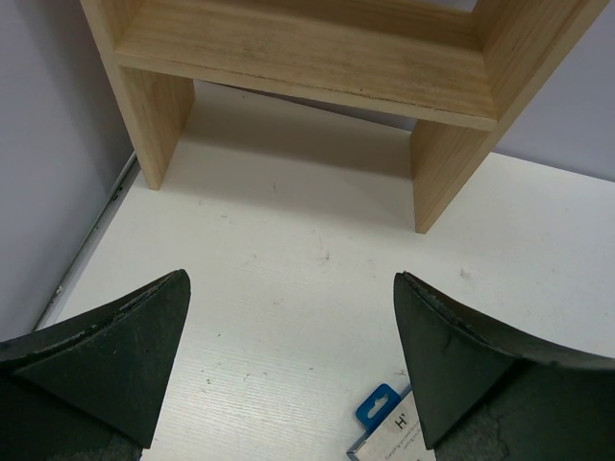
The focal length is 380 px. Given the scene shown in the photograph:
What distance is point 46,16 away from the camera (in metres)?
0.35

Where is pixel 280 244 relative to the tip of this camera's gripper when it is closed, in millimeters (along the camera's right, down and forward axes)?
(-29, -4, 360)

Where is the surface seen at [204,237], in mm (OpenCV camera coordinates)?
(-134, 4, 499)

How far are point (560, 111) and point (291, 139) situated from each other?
42.4 centimetres

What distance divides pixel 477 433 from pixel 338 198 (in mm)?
493

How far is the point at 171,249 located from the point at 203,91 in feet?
1.00

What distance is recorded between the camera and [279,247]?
0.51m

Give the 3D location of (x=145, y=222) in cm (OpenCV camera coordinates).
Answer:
(-21.2, -1.7, 50.0)

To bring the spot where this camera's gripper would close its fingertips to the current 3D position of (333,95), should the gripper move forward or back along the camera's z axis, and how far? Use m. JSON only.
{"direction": "forward", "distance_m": 0.215}

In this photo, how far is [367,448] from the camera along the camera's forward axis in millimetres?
366

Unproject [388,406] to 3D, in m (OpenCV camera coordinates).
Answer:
(0.089, 0.185, 0.403)

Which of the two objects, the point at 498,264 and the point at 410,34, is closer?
the point at 410,34

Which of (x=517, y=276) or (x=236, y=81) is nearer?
(x=236, y=81)

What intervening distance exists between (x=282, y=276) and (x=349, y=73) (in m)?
0.25

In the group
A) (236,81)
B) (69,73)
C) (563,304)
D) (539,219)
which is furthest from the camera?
(539,219)

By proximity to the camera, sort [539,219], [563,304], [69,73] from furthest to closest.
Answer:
[539,219], [563,304], [69,73]

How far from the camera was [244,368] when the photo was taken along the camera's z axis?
1.383 feet

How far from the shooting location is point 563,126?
0.60 metres

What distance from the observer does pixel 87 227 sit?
1.681ft

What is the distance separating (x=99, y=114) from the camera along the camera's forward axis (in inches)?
18.80

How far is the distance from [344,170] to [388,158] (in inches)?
3.23

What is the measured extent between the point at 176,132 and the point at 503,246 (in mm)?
514

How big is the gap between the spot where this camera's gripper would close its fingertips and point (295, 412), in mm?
309

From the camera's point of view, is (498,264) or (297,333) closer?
(297,333)

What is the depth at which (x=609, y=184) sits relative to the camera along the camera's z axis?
65.6cm

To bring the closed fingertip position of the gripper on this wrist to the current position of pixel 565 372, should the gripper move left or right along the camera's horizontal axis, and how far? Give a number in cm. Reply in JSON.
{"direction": "right", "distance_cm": 4.2}

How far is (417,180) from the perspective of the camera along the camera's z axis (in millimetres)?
573
